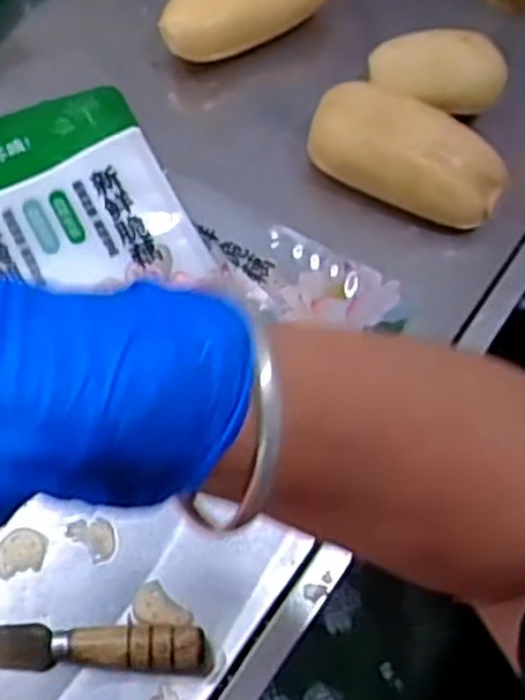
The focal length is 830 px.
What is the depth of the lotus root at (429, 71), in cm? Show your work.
Opposite edges: (377, 45), (501, 94)
Real size ~ 11.0 cm
Size in the image = sqrt((501 - 377)**2 + (94 - 45)**2) = 133 px
Distance = focal length * real size / size in the image = 830 * 11.0 / 133 = 68.6 cm
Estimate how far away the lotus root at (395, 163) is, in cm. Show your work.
Opposite edges: (315, 111), (502, 194)
Real size ~ 16.1 cm
Size in the image = sqrt((502 - 315)**2 + (194 - 111)**2) = 205 px
Distance = focal length * real size / size in the image = 830 * 16.1 / 205 = 65.2 cm
